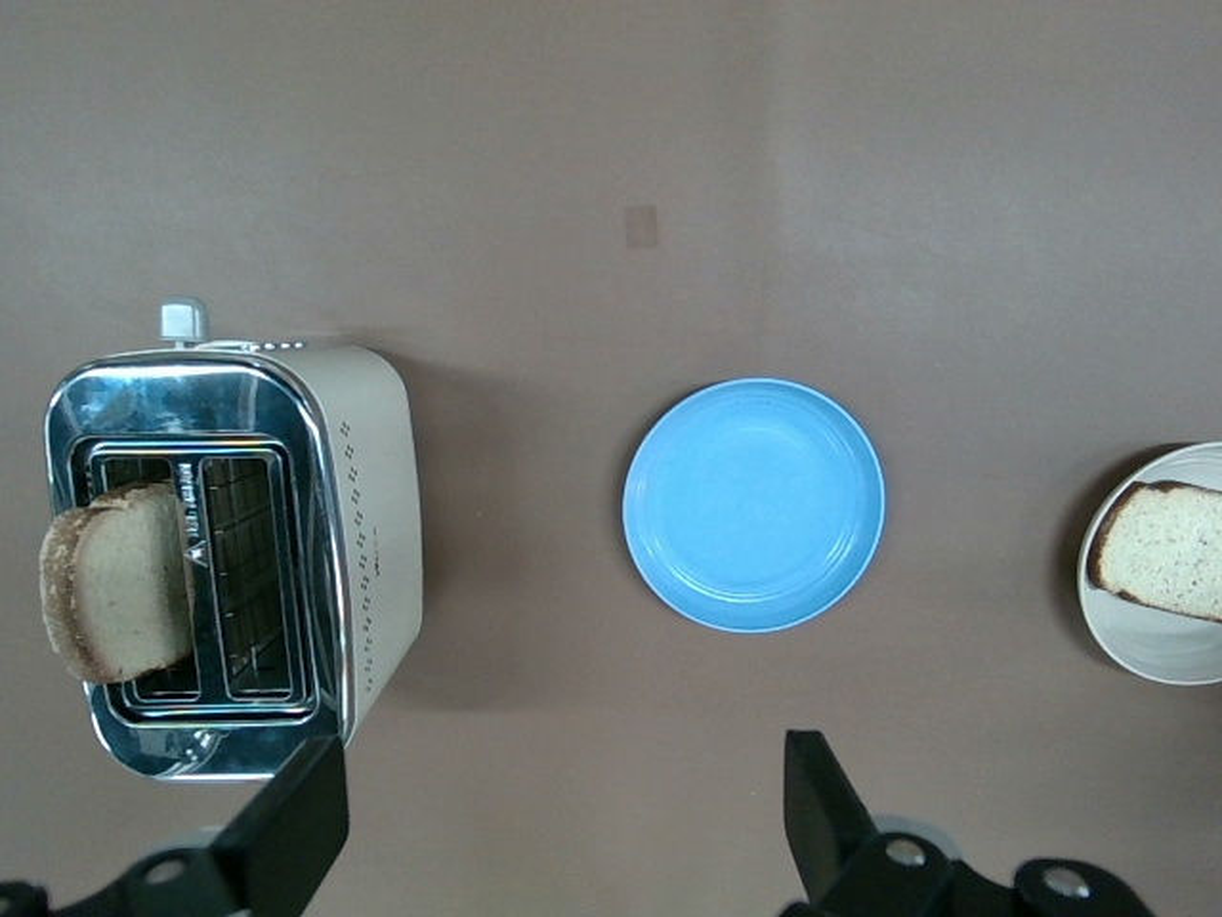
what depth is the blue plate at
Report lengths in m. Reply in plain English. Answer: The blue plate sits about 0.577 m away.
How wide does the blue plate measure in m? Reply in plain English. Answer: Looks like 0.199 m.
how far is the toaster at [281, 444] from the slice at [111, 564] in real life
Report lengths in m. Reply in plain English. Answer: My estimate is 0.103 m.
